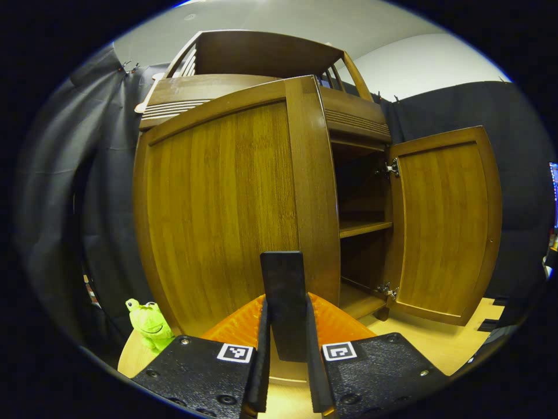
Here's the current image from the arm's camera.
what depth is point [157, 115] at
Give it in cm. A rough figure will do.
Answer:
The depth is 15 cm.
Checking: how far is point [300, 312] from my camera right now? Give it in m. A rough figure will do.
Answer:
Somewhere near 0.11 m.
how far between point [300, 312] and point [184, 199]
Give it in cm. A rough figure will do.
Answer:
About 14 cm apart.
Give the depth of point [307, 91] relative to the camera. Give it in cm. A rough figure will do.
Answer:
Depth: 12 cm.
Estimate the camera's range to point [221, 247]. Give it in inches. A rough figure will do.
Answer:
Maybe 6 in.
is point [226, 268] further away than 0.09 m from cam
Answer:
Yes.
